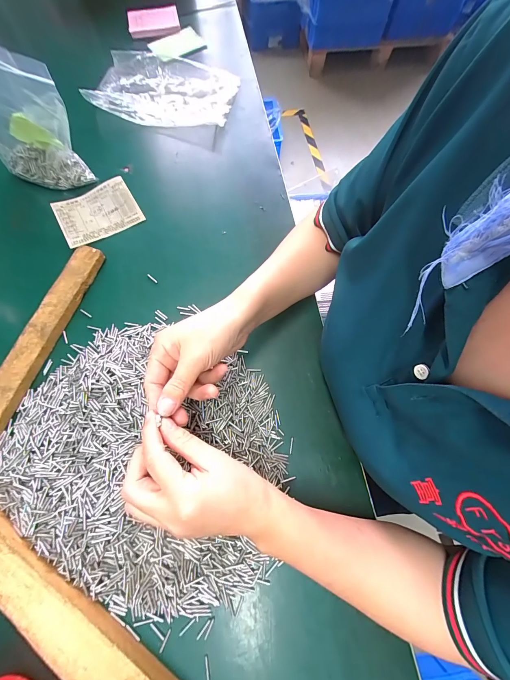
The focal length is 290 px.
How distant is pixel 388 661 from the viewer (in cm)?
25.5

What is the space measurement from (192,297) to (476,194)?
0.989ft

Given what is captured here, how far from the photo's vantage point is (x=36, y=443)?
0.979 feet

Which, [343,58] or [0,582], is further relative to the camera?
[343,58]

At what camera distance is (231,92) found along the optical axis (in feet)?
1.668

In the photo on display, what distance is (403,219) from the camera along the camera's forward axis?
0.656ft

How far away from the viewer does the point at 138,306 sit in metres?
0.369

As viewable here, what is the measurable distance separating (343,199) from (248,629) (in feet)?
1.398

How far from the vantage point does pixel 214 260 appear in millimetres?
399

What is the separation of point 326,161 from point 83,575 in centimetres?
182.7

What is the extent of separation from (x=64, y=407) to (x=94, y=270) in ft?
0.580

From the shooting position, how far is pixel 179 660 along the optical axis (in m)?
0.254

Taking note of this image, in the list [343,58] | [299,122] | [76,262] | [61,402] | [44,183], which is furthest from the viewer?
[343,58]

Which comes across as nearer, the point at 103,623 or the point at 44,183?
the point at 103,623

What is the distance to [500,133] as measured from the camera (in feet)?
0.505

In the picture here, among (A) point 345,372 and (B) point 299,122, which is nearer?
(A) point 345,372

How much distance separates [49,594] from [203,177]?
0.527m

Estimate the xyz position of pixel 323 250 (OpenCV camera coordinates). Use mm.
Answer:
(80, -105, 334)

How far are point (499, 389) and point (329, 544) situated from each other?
171 millimetres

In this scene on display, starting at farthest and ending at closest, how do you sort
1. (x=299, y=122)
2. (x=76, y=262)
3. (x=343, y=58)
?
1. (x=343, y=58)
2. (x=299, y=122)
3. (x=76, y=262)

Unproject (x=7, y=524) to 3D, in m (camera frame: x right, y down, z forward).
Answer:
(-0.240, 0.179, 0.277)

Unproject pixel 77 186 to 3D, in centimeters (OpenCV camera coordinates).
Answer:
(-26.4, -22.8, 42.4)

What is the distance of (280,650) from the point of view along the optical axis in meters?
0.260
